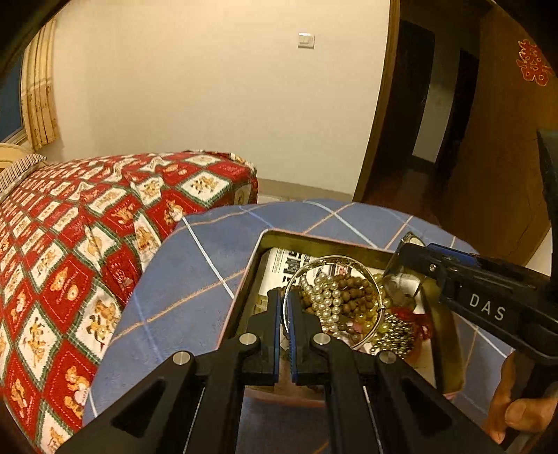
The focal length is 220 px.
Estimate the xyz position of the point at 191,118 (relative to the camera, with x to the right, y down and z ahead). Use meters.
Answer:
(-0.598, -0.816, 1.183)

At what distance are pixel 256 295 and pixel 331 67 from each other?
1.232 metres

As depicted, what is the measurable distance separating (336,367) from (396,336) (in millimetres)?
134

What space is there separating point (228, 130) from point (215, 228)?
1212 mm

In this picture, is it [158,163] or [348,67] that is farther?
[348,67]

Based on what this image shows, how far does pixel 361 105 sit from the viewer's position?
0.981 m

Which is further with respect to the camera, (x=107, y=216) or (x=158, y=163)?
(x=158, y=163)

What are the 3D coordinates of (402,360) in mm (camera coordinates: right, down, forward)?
(44, 43, 60)

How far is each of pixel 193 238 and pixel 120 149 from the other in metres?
1.932

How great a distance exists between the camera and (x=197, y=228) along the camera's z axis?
0.249 metres

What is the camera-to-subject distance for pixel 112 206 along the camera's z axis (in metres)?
0.283

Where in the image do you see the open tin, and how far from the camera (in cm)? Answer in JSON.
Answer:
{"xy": [314, 244], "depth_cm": 21.6}

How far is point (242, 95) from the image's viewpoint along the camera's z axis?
3.457 feet

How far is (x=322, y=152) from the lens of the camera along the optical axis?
1.230 metres

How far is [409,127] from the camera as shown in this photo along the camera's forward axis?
220.7cm

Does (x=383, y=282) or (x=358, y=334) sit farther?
(x=383, y=282)

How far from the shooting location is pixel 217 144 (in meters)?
1.295

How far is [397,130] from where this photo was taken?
228.8cm
